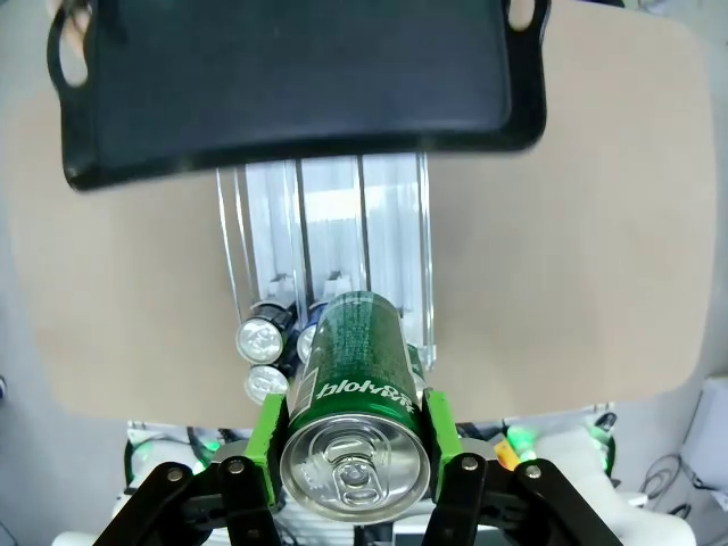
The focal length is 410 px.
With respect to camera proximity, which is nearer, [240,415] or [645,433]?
[240,415]

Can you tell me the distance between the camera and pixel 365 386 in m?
0.142

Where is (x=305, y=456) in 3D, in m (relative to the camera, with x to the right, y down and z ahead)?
(-0.019, 0.056, 0.126)

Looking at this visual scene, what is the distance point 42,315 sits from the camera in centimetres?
58.6

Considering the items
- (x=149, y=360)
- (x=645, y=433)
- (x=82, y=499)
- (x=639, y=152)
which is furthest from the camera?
(x=82, y=499)

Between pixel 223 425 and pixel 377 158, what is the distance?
0.465 metres

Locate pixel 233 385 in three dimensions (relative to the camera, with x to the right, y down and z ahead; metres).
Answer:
(-0.197, 0.153, 0.588)

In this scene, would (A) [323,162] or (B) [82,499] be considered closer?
(A) [323,162]

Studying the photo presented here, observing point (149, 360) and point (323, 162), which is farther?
point (149, 360)

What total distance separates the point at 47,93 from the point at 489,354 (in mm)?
809

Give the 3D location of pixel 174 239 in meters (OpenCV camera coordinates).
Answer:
(-0.265, -0.061, 0.534)

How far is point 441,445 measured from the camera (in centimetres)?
11.6

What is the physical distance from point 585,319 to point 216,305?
52.1 centimetres

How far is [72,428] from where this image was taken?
5.841 feet

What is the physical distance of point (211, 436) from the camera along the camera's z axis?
2.562ft

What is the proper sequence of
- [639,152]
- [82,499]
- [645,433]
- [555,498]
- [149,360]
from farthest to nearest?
[82,499] → [645,433] → [149,360] → [639,152] → [555,498]

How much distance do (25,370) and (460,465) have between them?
8.336ft

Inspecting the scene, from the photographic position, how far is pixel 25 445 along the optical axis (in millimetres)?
1886

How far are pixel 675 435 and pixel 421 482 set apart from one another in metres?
2.166

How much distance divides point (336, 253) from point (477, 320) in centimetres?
20.6

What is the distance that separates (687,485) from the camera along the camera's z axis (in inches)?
63.41

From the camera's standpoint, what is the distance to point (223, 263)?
1.768ft

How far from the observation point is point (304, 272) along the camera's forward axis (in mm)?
528
